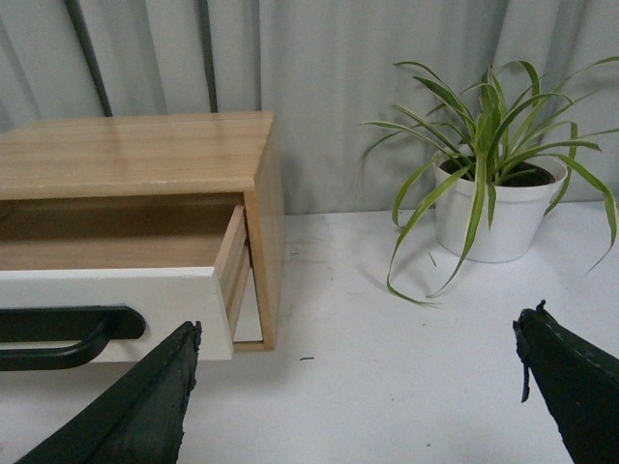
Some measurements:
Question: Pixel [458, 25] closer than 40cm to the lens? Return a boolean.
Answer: false

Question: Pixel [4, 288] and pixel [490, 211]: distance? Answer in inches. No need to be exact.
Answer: Around 18in, point to point.

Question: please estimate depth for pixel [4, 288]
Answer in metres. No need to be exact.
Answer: Roughly 0.24m from the viewpoint.

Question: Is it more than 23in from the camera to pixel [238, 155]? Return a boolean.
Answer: false

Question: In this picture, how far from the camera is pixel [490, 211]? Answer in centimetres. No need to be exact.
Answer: 44cm.

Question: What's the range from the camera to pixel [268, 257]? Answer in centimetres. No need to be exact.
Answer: Roughly 40cm.

